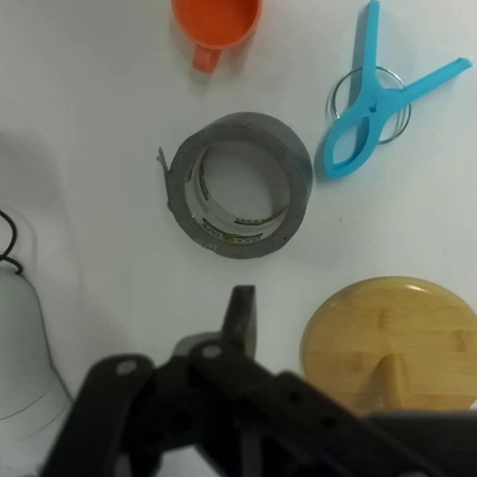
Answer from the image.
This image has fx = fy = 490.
Prompt: To shove the blue clamp toward the middle of the image, which side of it do you press on, left or right?
A. left
B. right
Response: B

Prompt: If we want the grey tape roll and the blue clamp less likely to touch, which way should the blue clamp be nudged sideways in the picture, left or right?
A. left
B. right
Response: B

